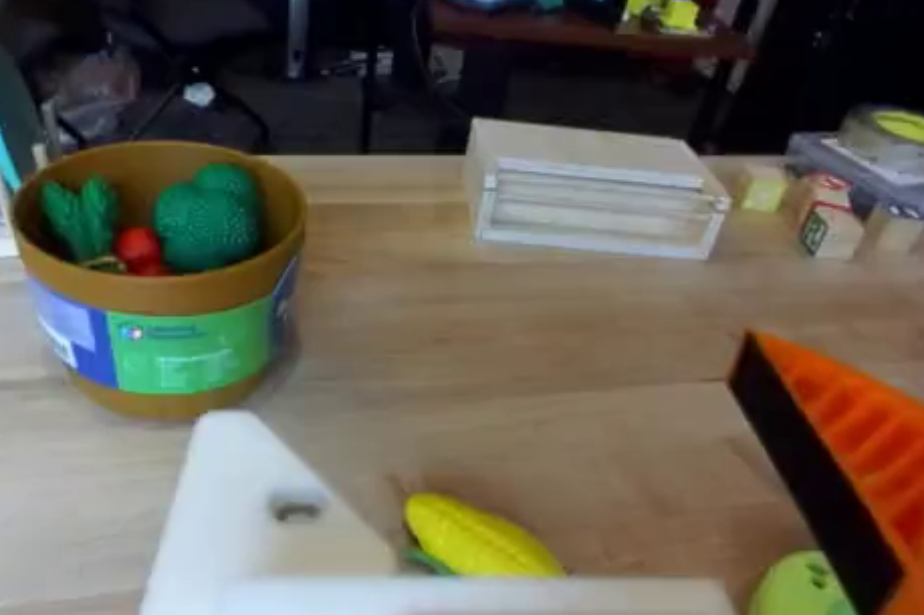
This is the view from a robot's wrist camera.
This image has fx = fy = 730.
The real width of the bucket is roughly 11.8 centimeters.
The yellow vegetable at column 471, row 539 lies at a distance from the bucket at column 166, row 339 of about 16.1 centimeters.
